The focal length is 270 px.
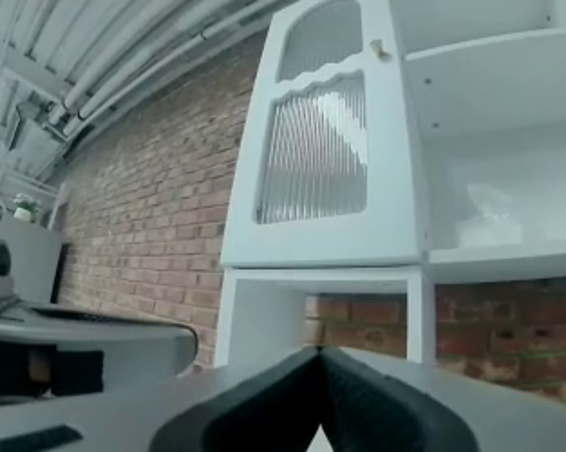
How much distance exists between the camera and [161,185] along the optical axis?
4.056ft

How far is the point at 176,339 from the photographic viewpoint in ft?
0.45

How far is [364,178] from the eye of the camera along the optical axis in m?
0.33

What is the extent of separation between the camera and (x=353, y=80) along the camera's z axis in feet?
1.28

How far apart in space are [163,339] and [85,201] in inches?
89.12

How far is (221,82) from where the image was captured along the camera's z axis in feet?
4.14

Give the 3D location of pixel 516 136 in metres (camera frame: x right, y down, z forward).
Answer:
(0.469, -0.183, 0.419)

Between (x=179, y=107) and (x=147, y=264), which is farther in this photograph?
(x=179, y=107)

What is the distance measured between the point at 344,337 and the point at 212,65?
4.935 ft

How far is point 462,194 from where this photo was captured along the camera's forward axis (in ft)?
1.52

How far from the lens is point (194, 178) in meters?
1.10

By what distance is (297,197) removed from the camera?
15.07 inches

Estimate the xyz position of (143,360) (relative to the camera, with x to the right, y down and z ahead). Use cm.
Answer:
(-6.7, 6.3, 11.8)

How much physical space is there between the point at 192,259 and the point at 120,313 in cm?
53.9

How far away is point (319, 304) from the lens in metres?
0.64

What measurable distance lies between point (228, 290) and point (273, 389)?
35.4cm

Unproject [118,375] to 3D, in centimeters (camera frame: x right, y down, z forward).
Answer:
(-7.5, 6.7, 10.8)

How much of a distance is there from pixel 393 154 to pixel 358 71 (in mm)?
176

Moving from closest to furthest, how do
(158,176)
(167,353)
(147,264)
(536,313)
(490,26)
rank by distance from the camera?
(167,353) < (536,313) < (490,26) < (147,264) < (158,176)

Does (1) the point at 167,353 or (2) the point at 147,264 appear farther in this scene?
(2) the point at 147,264

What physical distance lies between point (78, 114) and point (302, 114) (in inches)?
98.14

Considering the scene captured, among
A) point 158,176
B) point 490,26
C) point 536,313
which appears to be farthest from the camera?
point 158,176
